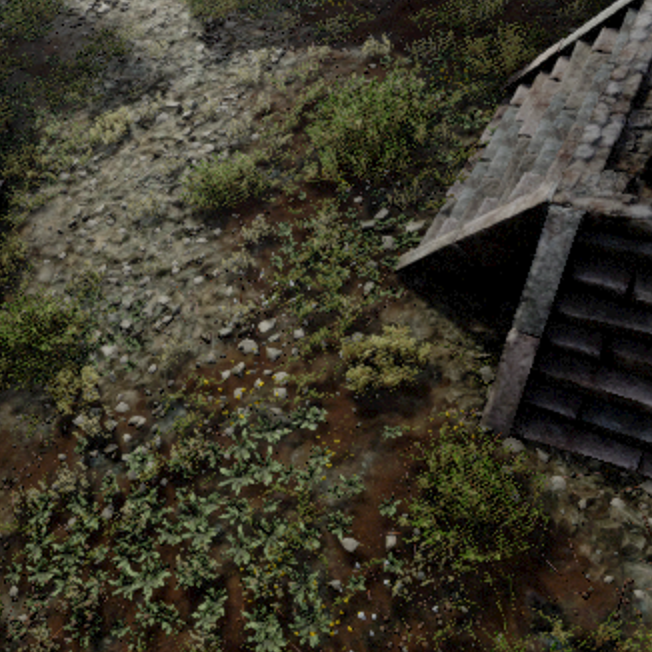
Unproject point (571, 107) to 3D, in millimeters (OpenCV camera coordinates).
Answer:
(2711, -2468, 7760)

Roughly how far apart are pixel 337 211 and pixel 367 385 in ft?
9.42

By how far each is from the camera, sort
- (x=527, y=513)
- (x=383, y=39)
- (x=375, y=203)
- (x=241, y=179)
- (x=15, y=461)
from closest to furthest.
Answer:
(x=527, y=513)
(x=15, y=461)
(x=375, y=203)
(x=241, y=179)
(x=383, y=39)

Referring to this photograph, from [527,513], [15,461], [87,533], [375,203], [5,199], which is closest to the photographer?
[527,513]

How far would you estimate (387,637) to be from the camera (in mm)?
5661

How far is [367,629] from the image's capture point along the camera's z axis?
5.72 meters

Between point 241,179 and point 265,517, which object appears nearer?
point 265,517

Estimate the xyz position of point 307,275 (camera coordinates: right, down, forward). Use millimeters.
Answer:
(-287, -652, 8334)

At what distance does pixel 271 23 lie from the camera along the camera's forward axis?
12.3 m

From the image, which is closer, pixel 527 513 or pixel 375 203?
pixel 527 513

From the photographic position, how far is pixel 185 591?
6.07 metres

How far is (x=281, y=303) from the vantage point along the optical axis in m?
8.11

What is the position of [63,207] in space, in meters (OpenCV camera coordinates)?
(-4.25, -1.91, 9.90)

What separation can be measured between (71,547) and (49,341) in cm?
269

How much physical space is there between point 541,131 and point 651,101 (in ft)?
3.82

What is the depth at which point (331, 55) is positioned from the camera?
1128cm

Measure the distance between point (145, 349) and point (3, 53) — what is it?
8.28 metres

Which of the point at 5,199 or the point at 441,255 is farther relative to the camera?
the point at 5,199

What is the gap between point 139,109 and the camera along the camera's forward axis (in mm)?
11146

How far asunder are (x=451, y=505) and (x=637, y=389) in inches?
78.9

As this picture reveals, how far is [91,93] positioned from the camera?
11.7 metres

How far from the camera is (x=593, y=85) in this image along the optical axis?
24.9 ft

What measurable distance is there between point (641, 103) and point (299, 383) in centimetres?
457
